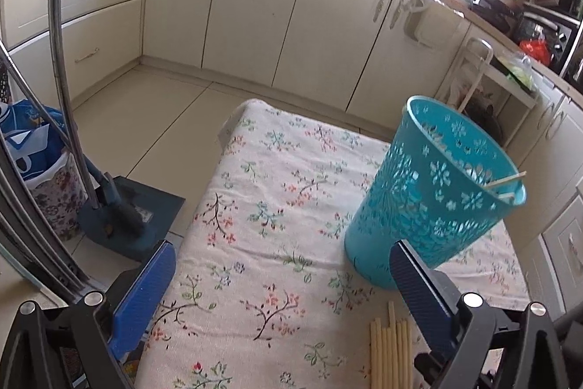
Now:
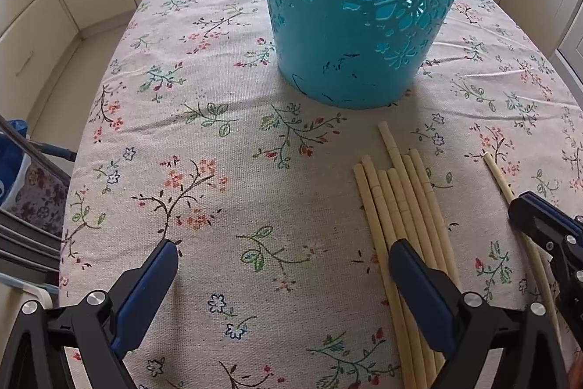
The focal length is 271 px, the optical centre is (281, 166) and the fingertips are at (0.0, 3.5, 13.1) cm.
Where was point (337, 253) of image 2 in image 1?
[352, 364]
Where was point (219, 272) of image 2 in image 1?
[290, 361]
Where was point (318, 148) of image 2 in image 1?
[355, 307]
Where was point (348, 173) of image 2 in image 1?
[367, 325]
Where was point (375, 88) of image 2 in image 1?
[397, 282]
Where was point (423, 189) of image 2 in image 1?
[402, 343]
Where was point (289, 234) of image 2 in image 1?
[332, 350]
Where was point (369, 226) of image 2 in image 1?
[371, 354]
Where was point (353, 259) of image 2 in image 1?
[359, 369]
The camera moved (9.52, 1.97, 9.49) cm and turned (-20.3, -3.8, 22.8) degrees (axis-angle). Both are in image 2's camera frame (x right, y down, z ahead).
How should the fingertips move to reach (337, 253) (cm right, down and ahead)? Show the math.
Same point in image 1: (352, 364)
Lens distortion: too large to triangulate
Depth by eye ≈ 12.1 cm
Right of the camera ≈ 2.6 cm
Down from the camera ≈ 4.1 cm
Offset = (right, down, depth) - fingertips = (2.6, 4.1, 12.1) - (0.0, 3.5, 13.1) = (2.6, 0.6, -1.0) cm
Between the fingers? maybe
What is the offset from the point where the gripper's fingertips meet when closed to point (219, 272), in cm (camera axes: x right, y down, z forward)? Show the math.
Same point in image 1: (290, 361)
Lens distortion: too large to triangulate
Depth by eye ≈ 11.7 cm
Right of the camera ≈ -2.9 cm
Down from the camera ≈ 4.9 cm
Offset = (right, down, depth) - fingertips = (-2.9, 4.9, 11.7) - (0.0, 3.5, 13.1) = (-2.9, 1.4, -1.4) cm
Between the fingers? maybe
